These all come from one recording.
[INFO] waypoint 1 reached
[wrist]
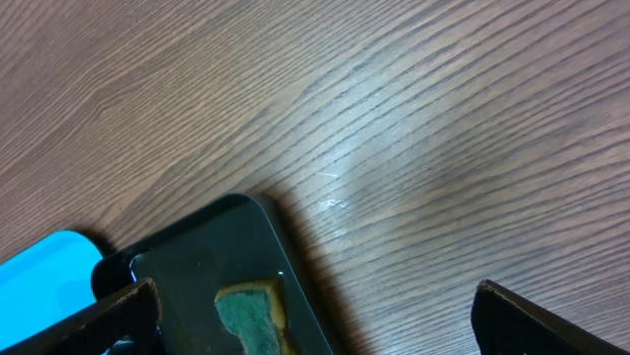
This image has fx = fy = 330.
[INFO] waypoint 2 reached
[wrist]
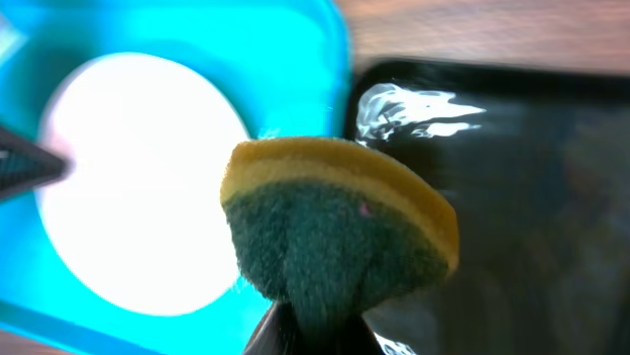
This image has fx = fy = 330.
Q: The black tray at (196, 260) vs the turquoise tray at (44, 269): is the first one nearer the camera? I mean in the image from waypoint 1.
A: yes
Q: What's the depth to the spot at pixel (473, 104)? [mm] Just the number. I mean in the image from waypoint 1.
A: 231
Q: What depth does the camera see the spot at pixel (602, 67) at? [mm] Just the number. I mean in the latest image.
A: 171
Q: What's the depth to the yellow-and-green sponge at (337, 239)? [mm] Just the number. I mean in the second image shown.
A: 70
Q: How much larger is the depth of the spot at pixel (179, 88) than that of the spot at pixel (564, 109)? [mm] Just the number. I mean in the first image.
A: 75
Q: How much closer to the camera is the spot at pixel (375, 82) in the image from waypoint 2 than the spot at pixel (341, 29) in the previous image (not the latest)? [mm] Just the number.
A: 50
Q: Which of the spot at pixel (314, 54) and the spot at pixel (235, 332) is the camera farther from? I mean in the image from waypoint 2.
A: spot at pixel (235, 332)
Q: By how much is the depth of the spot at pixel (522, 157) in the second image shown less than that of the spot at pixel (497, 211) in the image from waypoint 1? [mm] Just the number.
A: 54
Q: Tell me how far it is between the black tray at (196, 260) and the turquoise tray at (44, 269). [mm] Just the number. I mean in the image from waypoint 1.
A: 198
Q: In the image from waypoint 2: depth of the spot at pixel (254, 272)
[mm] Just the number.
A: 77
